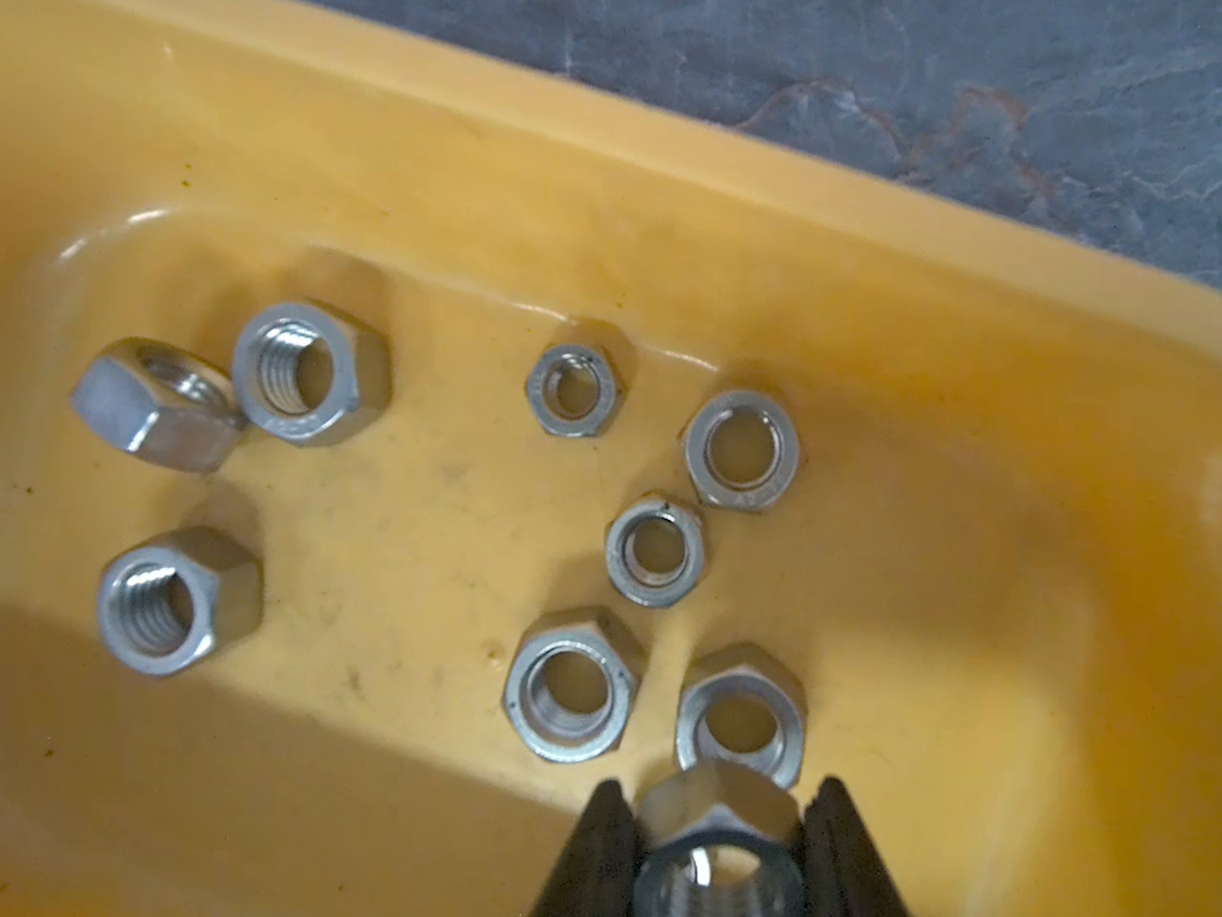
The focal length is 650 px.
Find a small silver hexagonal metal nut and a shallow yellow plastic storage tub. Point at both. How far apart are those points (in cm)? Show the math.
Small silver hexagonal metal nut: at (740, 673), depth: about 11.9 cm
Shallow yellow plastic storage tub: at (1118, 577), depth: about 11.3 cm
Offset in the image plane: about 6.8 cm
Depth offset = 11.9 - 11.3 = 0.6 cm
Distance = sqrt(offset in the image plane^2 + depth offset^2) = sqrt(6.8^2 + 0.6^2) = 6.8 cm
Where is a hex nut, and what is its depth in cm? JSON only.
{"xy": [305, 324], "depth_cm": 12.0}
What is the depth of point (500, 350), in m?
0.128
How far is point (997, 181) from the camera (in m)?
0.125
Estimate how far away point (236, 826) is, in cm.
13.4
